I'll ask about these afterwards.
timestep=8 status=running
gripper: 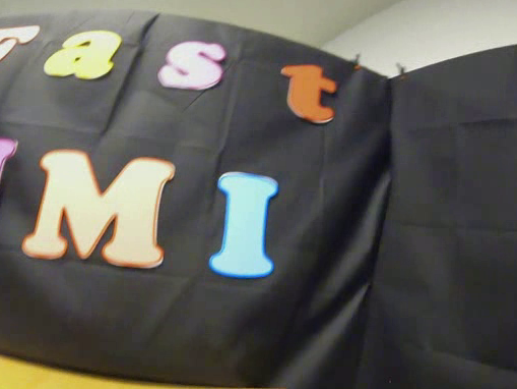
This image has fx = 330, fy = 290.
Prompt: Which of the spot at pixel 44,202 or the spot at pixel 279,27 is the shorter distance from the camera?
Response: the spot at pixel 44,202

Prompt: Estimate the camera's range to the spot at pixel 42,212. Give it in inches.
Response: 26.1 inches

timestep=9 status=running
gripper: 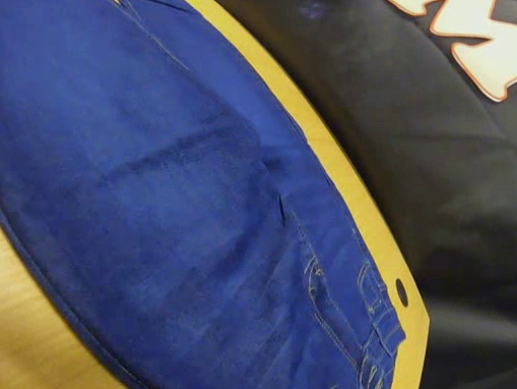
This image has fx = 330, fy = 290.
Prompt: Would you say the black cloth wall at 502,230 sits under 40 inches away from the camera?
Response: yes

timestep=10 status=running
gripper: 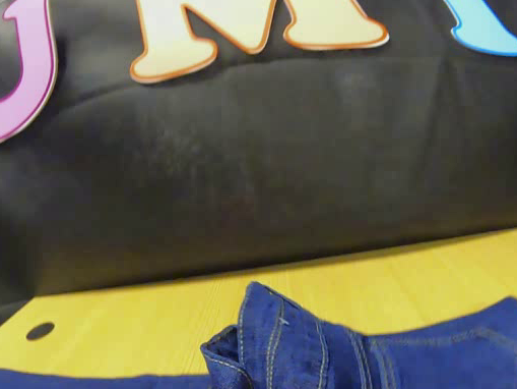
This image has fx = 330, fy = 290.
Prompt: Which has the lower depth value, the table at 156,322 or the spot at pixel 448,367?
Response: the spot at pixel 448,367

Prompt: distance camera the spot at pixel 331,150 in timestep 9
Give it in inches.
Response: 24.2 inches

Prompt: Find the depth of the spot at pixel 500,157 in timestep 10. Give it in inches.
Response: 16.8 inches

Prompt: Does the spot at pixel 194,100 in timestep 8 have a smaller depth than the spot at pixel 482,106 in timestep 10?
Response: no

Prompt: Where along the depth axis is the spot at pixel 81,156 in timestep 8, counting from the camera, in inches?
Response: 28.4 inches

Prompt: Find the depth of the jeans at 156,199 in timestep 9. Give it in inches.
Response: 7.4 inches

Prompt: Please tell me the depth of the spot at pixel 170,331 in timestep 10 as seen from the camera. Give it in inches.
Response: 14.1 inches

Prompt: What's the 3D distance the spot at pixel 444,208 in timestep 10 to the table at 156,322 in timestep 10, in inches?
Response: 18.5 inches

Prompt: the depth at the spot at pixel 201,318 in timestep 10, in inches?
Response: 15.0 inches

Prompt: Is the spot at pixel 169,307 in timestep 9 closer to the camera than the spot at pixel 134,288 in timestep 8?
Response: yes

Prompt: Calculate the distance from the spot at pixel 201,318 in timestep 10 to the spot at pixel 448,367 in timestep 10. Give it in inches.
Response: 11.9 inches

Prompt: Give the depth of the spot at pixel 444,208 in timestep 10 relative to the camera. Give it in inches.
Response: 17.9 inches

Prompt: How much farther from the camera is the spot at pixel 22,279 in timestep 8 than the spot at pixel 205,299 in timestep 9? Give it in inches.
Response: 17.5 inches

